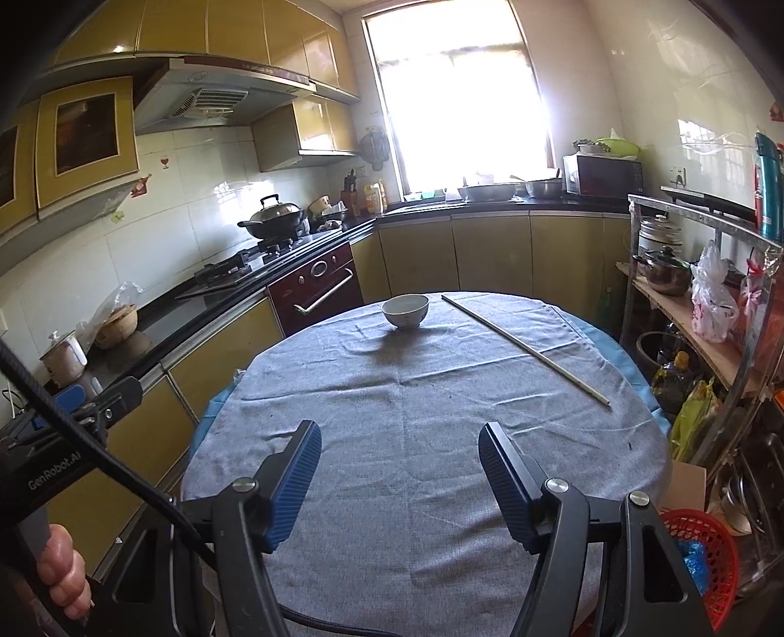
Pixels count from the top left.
open gripper how much for the small white bowl, in inches? Tell me briefly. The small white bowl measures 4 inches across.
I'm trying to figure out if the long thin pale stick or the small white bowl is closer to the camera. Which? Use a full sentence. For the long thin pale stick versus the small white bowl, closer to the camera is the long thin pale stick.
How far would I have to move to get from the grey cloth at [417, 392] to the small white bowl at [405, 311] in a straight line, in inches? Use a full sentence. Between the grey cloth and the small white bowl, the distance is 11 inches.
